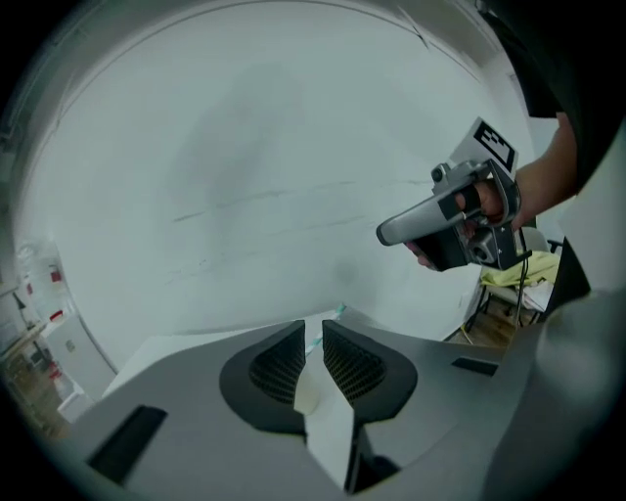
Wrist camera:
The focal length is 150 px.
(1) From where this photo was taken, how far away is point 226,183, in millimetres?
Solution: It's roughly 330 mm from the lens.
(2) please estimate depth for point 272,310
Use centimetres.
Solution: Its depth is about 43 cm.
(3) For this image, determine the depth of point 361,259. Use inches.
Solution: Estimated at 18 in.
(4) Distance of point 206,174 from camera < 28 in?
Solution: Yes.
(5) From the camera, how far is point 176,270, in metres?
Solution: Maybe 0.34 m.
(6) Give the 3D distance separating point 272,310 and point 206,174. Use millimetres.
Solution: Around 432 mm, point to point.
